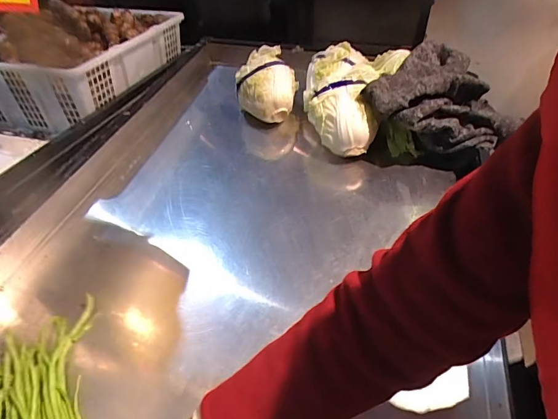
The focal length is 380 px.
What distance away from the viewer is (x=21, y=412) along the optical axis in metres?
0.452

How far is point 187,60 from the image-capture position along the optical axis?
1.186 metres

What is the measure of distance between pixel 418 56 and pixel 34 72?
0.833 m

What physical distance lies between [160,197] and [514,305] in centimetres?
67.7

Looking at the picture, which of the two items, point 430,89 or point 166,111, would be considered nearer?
point 430,89

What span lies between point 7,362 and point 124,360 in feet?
1.095

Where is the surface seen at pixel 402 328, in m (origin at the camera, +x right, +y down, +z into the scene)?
(0.087, 0.084, 0.265)

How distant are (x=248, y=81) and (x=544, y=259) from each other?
85.2 centimetres

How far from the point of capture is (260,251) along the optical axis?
2.215 feet

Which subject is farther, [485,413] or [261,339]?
[261,339]

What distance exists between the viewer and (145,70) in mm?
970

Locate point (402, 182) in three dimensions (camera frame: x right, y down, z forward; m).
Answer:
(0.262, -0.058, 0.798)

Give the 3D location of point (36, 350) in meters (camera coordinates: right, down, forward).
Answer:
(-0.348, 0.202, 0.541)

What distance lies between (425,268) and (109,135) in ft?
2.564

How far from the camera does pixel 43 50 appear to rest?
2.948 ft

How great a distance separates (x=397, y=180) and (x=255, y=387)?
59.5cm

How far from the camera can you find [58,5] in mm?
911

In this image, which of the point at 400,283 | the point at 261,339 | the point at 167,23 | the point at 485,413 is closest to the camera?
the point at 400,283

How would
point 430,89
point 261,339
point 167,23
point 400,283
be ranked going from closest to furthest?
point 400,283 < point 261,339 < point 430,89 < point 167,23

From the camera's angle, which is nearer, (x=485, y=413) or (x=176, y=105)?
(x=485, y=413)

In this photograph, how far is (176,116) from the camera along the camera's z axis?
3.618 feet

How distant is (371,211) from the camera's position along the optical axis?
0.731 metres

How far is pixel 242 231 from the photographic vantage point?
2.346 feet
